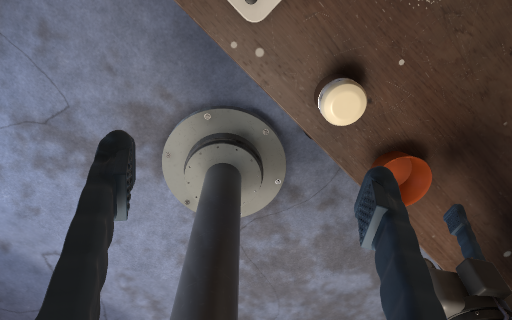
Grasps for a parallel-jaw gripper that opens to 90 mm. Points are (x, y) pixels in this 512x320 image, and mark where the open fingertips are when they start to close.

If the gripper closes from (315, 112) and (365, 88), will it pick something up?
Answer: Yes

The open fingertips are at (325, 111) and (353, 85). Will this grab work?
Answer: No

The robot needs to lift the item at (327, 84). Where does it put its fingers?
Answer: [[317, 120], [361, 75]]

